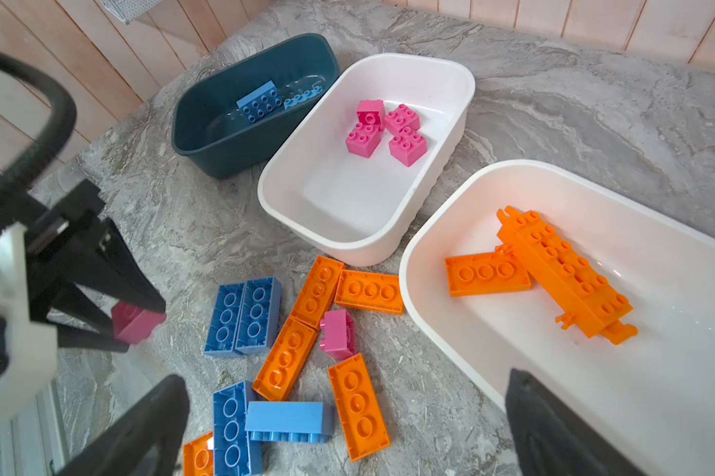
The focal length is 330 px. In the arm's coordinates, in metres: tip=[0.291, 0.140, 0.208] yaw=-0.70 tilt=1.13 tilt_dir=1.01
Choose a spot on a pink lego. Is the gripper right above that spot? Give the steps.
Pink lego: pixel (338, 343)
Where the gripper would land: (411, 436)
Offset right in the picture ~ -0.050 m
Offset up in the picture ~ 0.059 m
Picture right, in the arm's axes = (cos(yaw), sin(yaw)) = (cos(-0.70), sin(-0.70)) = (0.765, -0.644)
Picture up, in the arm's axes = (-sin(yaw), cos(yaw)) = (0.644, 0.765)
Move = offset right * picture right + offset up * picture up = -0.050 * (0.765, -0.644) + 0.059 * (0.644, 0.765) = (0.000, 0.077) m
Goal = tip + move = (0.291, 0.140) + (0.000, 0.077) = (0.291, 0.217) m
Distance to move = sqrt(0.000**2 + 0.077**2) = 0.077 m
Lined up (within 0.02 m)? 0.077 >= 0.02, so no
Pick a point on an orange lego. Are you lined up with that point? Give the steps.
Orange lego: pixel (357, 406)
Where the gripper would land: (411, 436)
Offset right in the picture ~ -0.040 m
Offset up in the picture ~ 0.019 m
Picture right, in the arm's axes = (cos(yaw), sin(yaw)) = (cos(-0.70), sin(-0.70)) = (0.765, -0.644)
Picture up, in the arm's axes = (-sin(yaw), cos(yaw)) = (0.644, 0.765)
Move = offset right * picture right + offset up * picture up = -0.040 * (0.765, -0.644) + 0.019 * (0.644, 0.765) = (-0.018, 0.040) m
Goal = tip + move = (0.291, 0.140) + (-0.018, 0.040) = (0.273, 0.180) m
Distance to move = sqrt((-0.018)**2 + 0.040**2) = 0.044 m
Lined up (within 0.02 m)? 0.044 >= 0.02, so no
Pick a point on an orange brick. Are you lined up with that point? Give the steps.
Orange brick: pixel (367, 290)
Where the gripper would land: (411, 436)
Offset right in the picture ~ -0.027 m
Offset up in the picture ~ 0.108 m
Picture right, in the arm's axes = (cos(yaw), sin(yaw)) = (cos(-0.70), sin(-0.70)) = (0.765, -0.644)
Picture up, in the arm's axes = (-sin(yaw), cos(yaw)) = (0.644, 0.765)
Move = offset right * picture right + offset up * picture up = -0.027 * (0.765, -0.644) + 0.108 * (0.644, 0.765) = (0.049, 0.100) m
Goal = tip + move = (0.291, 0.140) + (0.049, 0.100) = (0.340, 0.240) m
Distance to move = sqrt(0.049**2 + 0.100**2) = 0.111 m
Lined up (within 0.02 m)? 0.111 >= 0.02, so no
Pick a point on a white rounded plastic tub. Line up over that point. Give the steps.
White rounded plastic tub: pixel (348, 200)
Where the gripper would land: (411, 436)
Offset right in the picture ~ -0.046 m
Offset up in the picture ~ 0.218 m
Picture right, in the arm's axes = (cos(yaw), sin(yaw)) = (cos(-0.70), sin(-0.70)) = (0.765, -0.644)
Picture up, in the arm's axes = (-sin(yaw), cos(yaw)) = (0.644, 0.765)
Move = offset right * picture right + offset up * picture up = -0.046 * (0.765, -0.644) + 0.218 * (0.644, 0.765) = (0.105, 0.196) m
Goal = tip + move = (0.291, 0.140) + (0.105, 0.196) = (0.396, 0.336) m
Distance to move = sqrt(0.105**2 + 0.196**2) = 0.222 m
Lined up before the move (within 0.02 m)? 0.222 >= 0.02, so no
